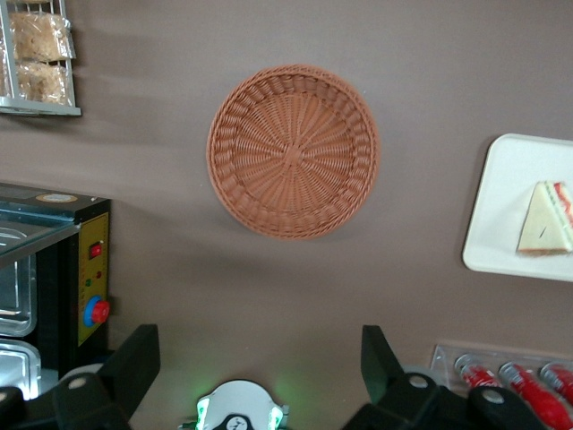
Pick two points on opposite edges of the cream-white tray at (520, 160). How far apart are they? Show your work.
Actual size ≈ 27.2 cm
Edges: (516, 275), (532, 136)
Apparent size = √((532 − 516)² + (275 − 136)²) = 140 px
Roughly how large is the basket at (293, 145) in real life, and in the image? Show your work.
Actual size ≈ 29.2 cm
Edges: (293, 64), (293, 238)
Apparent size = 238 − 64 = 174 px
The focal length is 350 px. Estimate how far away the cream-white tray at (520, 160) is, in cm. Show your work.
Distance from the camera = focal length × actual size / apparent size = 350 × 27.2 / 140 = 68.0 cm
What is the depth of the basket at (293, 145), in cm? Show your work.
Distance from the camera = focal length × actual size / apparent size = 350 × 29.2 / 174 = 58.7 cm
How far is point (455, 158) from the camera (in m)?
0.646
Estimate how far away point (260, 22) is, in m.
0.594
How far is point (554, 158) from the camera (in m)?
0.643
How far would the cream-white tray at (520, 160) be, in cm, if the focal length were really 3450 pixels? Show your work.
Distance from the camera = focal length × actual size / apparent size = 3450 × 27.2 / 140 = 670.3 cm
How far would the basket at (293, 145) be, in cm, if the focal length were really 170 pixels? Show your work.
Distance from the camera = focal length × actual size / apparent size = 170 × 29.2 / 174 = 28.5 cm
